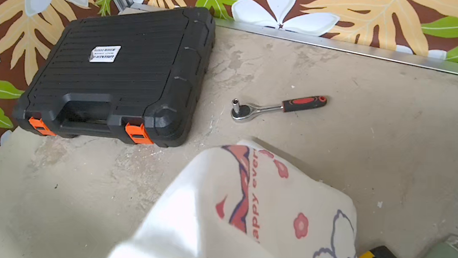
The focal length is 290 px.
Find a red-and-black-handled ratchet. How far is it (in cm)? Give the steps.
Pixel: (243, 112)
Endpoints: (231, 110), (320, 107)
Size in the image = √((320 - 231)² + (110 - 107)²) = 89 px
Real size ≈ 14.0 cm
Depth = focal length · real size / size in the image = 290 · 14.0 / 89 = 45.6 cm
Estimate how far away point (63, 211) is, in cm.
49.8
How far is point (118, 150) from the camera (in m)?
0.53
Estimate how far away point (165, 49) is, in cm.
52.8
